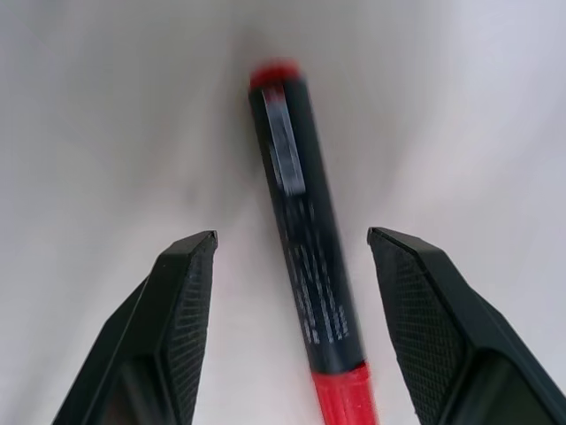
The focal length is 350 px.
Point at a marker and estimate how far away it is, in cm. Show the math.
Pixel: (279, 101)
Edge pixels: (283, 252), (338, 240)
Size in the image = sqrt((338 - 283)**2 + (252 - 240)**2) = 56 px
True size ~ 1.7 cm
Depth = focal length * true size / size in the image = 350 * 1.7 / 56 = 10.6 cm
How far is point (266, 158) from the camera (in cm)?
10.2
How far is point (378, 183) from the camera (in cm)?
11.4
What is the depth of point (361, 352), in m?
0.11
